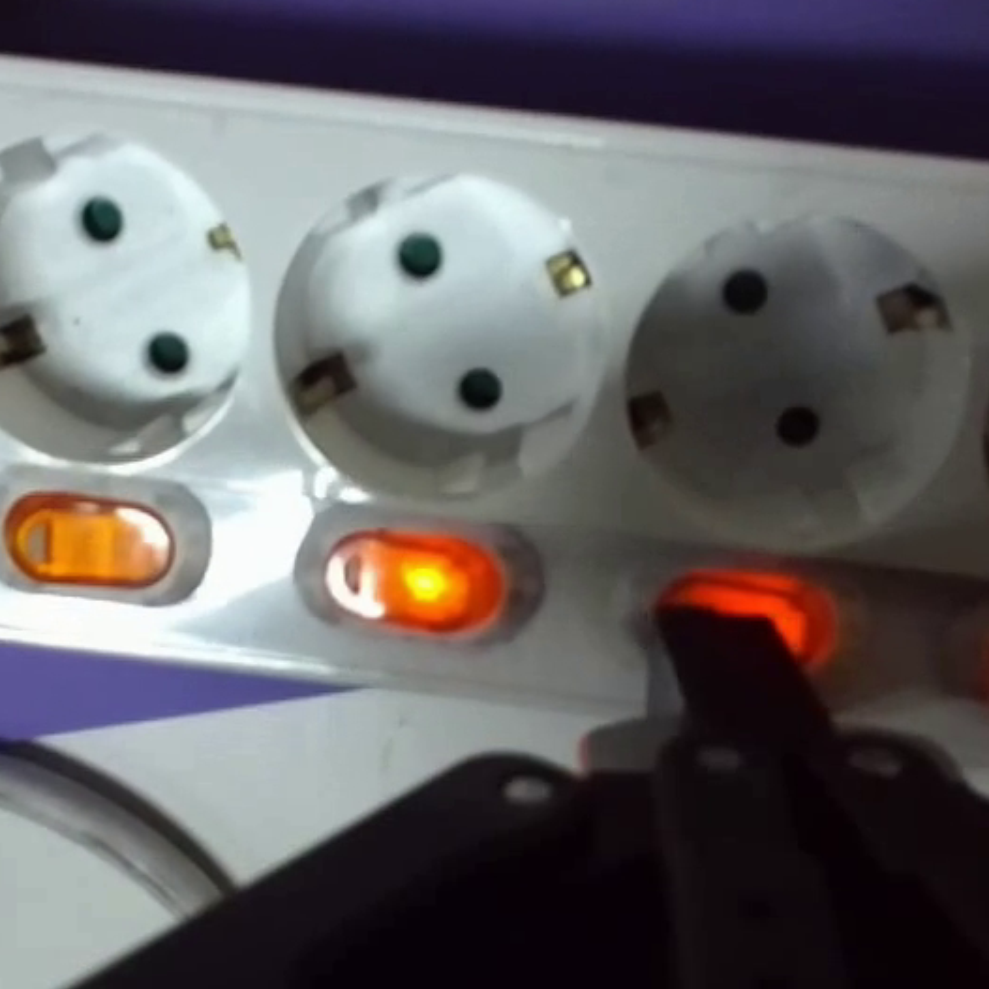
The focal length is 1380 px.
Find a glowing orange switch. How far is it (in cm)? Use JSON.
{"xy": [787, 599], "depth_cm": 17.1}
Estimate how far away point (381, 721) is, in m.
0.220
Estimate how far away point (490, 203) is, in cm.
16.7
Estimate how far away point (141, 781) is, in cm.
22.8
